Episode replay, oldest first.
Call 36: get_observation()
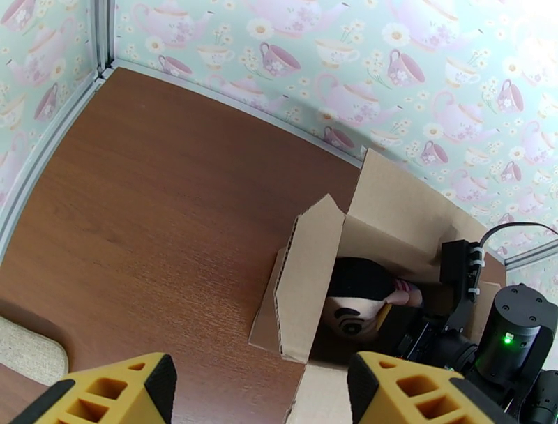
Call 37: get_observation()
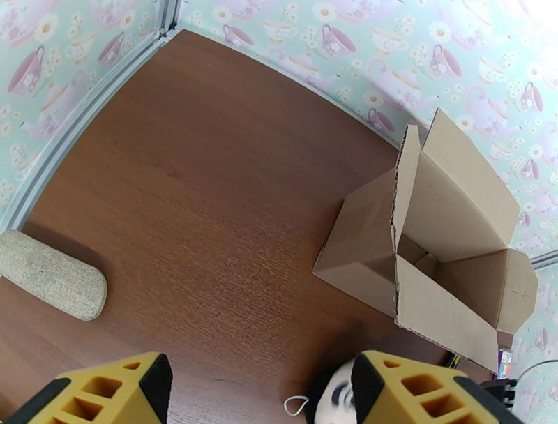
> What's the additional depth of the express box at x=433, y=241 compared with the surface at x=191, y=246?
8cm.
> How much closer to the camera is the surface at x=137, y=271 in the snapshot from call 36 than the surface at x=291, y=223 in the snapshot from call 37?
6cm.
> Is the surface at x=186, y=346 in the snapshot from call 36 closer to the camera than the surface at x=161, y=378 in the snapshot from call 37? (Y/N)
N.
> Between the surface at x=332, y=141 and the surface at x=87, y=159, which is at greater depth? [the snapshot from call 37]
The surface at x=332, y=141.
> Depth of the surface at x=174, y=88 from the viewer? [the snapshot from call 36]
43cm.
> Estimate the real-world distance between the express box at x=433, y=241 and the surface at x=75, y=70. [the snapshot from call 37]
62cm.
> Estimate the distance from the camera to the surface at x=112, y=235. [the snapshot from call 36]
33cm.
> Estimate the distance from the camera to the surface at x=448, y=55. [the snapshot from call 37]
34cm.
